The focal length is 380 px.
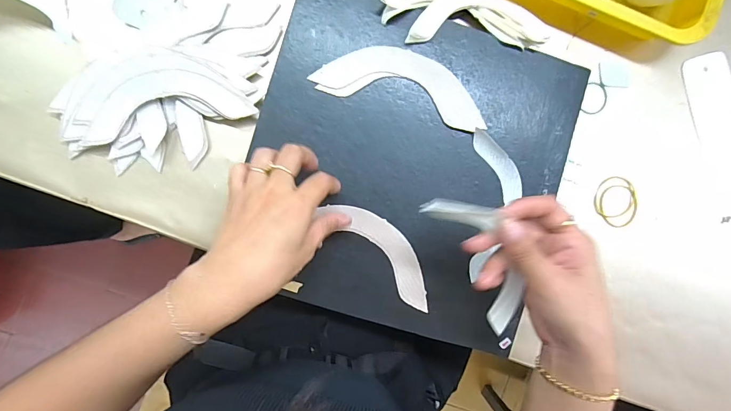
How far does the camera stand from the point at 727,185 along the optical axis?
1.390 feet

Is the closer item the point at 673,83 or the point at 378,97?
the point at 378,97

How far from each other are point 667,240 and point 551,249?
0.236 metres

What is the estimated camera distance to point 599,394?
11.01 inches

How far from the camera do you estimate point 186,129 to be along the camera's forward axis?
0.377 m

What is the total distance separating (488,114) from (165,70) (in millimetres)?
311

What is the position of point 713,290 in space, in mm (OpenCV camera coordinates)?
(385, 94, 428)

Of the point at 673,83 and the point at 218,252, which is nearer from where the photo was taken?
the point at 218,252

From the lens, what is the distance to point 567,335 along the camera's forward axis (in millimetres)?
278

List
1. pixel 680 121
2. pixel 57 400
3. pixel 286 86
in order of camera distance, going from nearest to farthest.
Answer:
pixel 57 400
pixel 286 86
pixel 680 121

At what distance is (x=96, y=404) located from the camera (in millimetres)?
259

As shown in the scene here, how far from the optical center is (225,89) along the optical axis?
36.3 cm

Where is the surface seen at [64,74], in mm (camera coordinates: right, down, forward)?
(-294, -128, 371)

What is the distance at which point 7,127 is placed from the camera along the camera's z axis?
1.198 feet

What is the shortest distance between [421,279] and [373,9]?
0.874ft

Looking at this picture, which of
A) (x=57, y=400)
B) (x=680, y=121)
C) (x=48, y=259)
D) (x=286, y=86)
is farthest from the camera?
(x=48, y=259)

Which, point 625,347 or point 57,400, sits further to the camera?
point 625,347

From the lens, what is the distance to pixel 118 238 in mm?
986

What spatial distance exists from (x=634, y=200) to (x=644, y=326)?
0.457 ft

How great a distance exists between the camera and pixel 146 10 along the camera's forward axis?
1.218 feet

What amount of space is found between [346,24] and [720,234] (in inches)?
18.29

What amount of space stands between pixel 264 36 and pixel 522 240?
30.5 cm

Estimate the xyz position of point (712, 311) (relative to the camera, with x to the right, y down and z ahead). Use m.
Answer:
(0.387, 0.119, 0.432)
